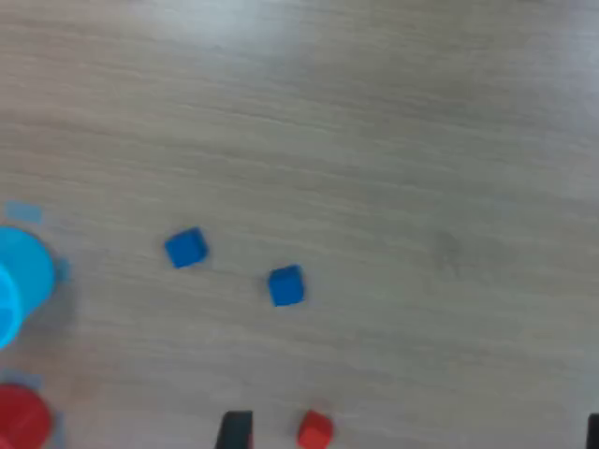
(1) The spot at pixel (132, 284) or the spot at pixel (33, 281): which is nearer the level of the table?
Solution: spot at pixel (132, 284)
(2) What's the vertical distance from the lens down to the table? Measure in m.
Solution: 0.475
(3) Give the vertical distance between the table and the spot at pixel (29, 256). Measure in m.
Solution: 0.033
